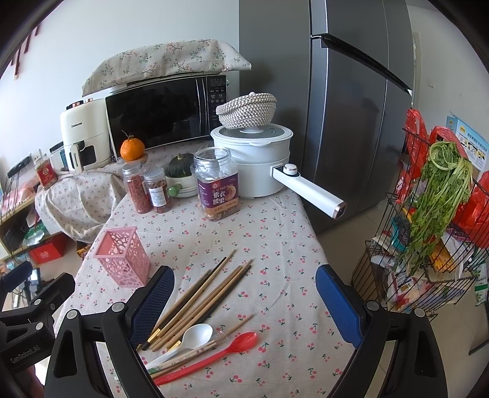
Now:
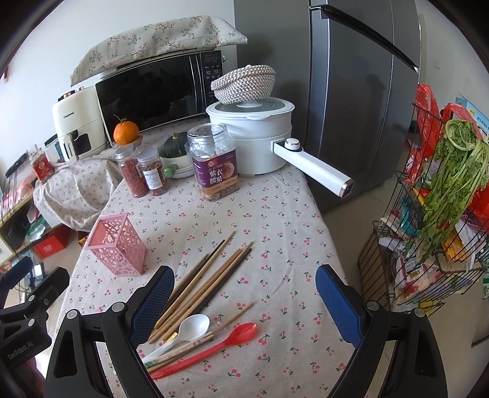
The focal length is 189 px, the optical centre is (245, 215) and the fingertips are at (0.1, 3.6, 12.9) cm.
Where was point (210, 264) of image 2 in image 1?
[212, 279]
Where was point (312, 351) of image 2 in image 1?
[309, 358]
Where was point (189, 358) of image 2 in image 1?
[192, 365]
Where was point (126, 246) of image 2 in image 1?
[133, 258]
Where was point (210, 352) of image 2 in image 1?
[212, 359]
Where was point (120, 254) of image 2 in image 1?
[127, 265]
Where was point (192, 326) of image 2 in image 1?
[195, 335]
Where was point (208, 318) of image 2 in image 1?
[211, 328]
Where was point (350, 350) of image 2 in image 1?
[347, 354]
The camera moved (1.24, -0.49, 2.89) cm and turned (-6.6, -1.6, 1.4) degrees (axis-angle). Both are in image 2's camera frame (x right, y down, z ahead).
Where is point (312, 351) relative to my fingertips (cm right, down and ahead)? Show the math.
In image 1: (309, 358)
Lens distortion: too large to triangulate
Estimated depth ~ 20.1 cm
Right of the camera ~ 9.3 cm
Down from the camera ~ 19.0 cm
Offset = (right, down, depth) - fingertips = (9.3, 19.0, 20.1) - (0.1, 3.6, 12.9) = (9.2, 15.4, 7.2) cm
Between the fingers? no
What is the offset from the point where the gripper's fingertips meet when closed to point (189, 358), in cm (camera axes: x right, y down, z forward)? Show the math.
In image 1: (192, 365)
Lens distortion: too large to triangulate
Estimated depth ~ 20.1 cm
Right of the camera ~ -7.9 cm
Down from the camera ~ 20.2 cm
Offset = (right, down, depth) - fingertips = (-7.9, 20.2, 20.1) - (0.1, 3.6, 12.9) = (-8.0, 16.6, 7.2) cm
Between the fingers? no
